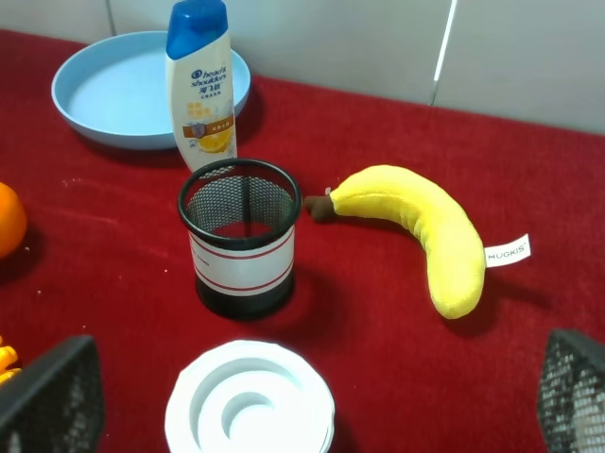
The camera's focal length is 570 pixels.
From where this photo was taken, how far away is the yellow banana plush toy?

approx. 44.9cm

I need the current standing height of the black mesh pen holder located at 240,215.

approx. 9.2cm

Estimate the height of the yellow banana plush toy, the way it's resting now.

approx. 4.6cm

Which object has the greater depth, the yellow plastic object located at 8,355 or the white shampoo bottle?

the white shampoo bottle

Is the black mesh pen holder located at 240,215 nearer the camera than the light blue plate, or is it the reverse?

the black mesh pen holder

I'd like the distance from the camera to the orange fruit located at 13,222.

approx. 47.0cm

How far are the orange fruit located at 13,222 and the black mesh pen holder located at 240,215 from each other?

approx. 18.2cm

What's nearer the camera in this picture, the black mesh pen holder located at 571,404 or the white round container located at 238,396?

the black mesh pen holder

